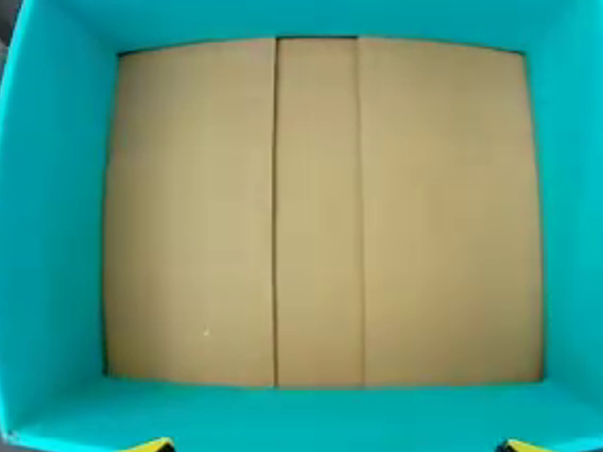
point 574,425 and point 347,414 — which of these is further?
point 347,414

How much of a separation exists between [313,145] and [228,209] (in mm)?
80

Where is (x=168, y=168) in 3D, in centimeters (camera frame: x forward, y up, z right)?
(34.6, 4.7, -10.6)

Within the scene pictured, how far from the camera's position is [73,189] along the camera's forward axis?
305 mm

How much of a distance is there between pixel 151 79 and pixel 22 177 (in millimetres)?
152

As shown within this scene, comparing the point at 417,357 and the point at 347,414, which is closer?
the point at 347,414

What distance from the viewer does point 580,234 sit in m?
0.26

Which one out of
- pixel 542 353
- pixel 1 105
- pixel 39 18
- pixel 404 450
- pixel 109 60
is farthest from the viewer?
pixel 109 60

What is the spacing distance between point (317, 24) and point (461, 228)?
195 millimetres

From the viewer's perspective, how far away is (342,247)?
1.081 ft

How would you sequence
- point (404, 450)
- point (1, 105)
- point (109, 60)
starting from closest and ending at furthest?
point (404, 450), point (1, 105), point (109, 60)

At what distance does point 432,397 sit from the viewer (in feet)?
0.93

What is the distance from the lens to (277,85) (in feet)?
1.14

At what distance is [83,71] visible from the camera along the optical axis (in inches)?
12.21

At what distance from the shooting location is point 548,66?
0.965 feet

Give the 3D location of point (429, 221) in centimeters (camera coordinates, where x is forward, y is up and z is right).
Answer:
(32.7, 0.4, 9.6)

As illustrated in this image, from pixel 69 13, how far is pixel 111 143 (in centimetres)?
11.9

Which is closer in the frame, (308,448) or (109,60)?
(308,448)

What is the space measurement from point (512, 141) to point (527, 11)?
10.7 centimetres

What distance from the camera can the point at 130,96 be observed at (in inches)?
14.04

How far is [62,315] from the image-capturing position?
0.28 metres

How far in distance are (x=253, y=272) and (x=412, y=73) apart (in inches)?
7.92

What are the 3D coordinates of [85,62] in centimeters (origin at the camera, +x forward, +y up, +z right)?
(31.1, 13.2, -17.1)
